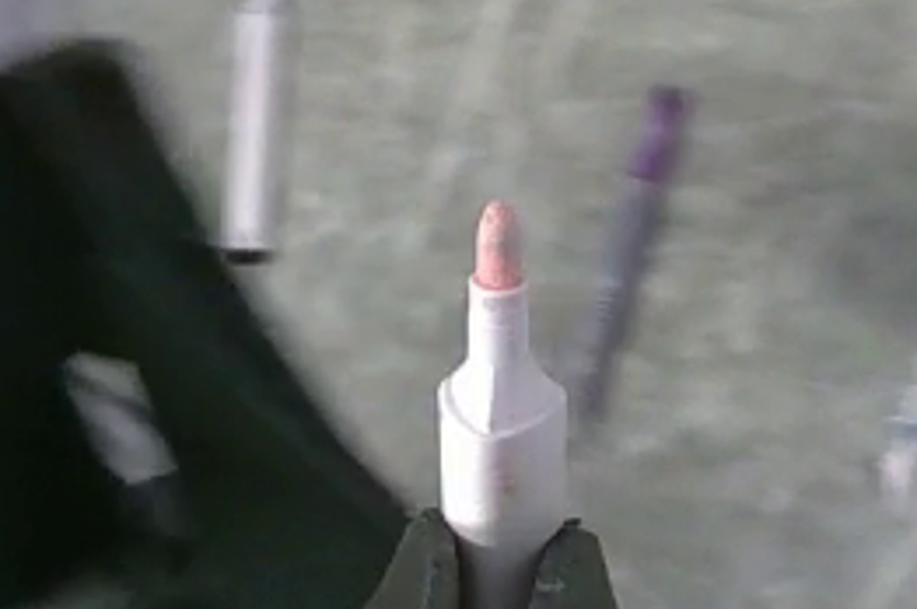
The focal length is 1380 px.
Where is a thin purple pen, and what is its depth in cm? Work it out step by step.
Position in the image: (635, 236)
Edges: (579, 423), (674, 90)
Size in pixels = sqrt((674 - 579)^2 + (423 - 90)^2) = 346 px
Physical size: about 10.1 cm
Distance = focal length * physical size / size in pixels = 1380 * 10.1 / 346 = 40.3 cm
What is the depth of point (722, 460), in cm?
36.9
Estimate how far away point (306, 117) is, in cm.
49.4
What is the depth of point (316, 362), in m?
0.506
